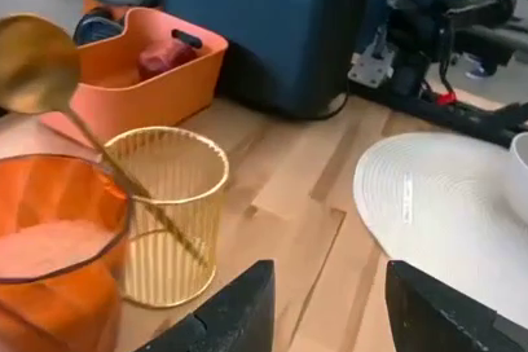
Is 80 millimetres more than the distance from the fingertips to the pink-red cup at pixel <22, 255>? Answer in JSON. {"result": false}
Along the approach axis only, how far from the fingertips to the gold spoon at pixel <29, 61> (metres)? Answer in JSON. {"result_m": 0.122}
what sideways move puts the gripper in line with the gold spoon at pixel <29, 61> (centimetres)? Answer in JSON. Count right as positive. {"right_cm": -14.3}
